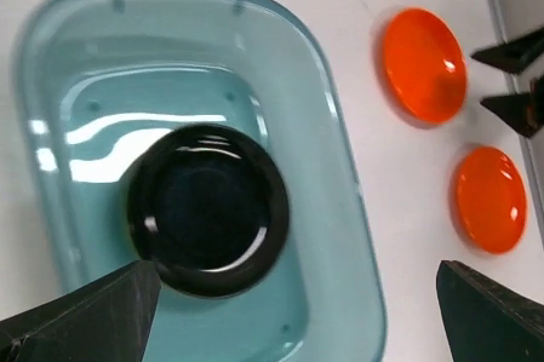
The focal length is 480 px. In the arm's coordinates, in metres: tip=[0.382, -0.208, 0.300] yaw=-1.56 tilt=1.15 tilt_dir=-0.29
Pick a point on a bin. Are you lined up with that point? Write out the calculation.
Bin: pixel (341, 164)
Spot straight below the gripper: (114, 289)
Gap right in the image ≈ 0.175 m
Gap up in the image ≈ 0.113 m
Image right, in the arm's axes = (cos(yaw), sin(yaw)) = (cos(-1.56), sin(-1.56)) = (0.011, -1.000)
Image up, in the arm's axes = (-sin(yaw), cos(yaw)) = (1.000, 0.011)
Move = gap right · image right + gap up · image up = 0.175 · (0.011, -1.000) + 0.113 · (1.000, 0.011) = (0.115, -0.174) m
New position = tip + move = (0.382, -0.208) + (0.115, -0.174) = (0.497, -0.382) m
Distance to move = √(0.115² + (-0.174)²) = 0.209 m
Lined up (within 0.02 m)? 0.209 ≥ 0.02, so no
